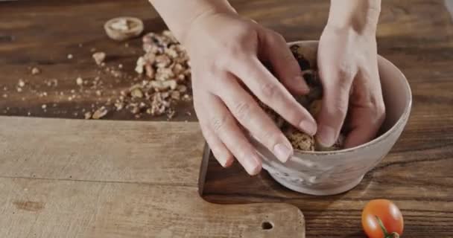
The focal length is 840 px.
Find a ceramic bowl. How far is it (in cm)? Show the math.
Position in the image: (345, 160)
Edges: (290, 188), (409, 91)
Size in pixels = √((409 - 290)² + (188 - 91)²) = 154 px
Real size ≈ 14.0 cm
Distance = focal length · real size / size in pixels = 840 · 14.0 / 154 = 76.4 cm
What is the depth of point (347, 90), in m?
0.758
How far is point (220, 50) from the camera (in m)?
0.770
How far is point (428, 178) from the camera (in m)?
0.818
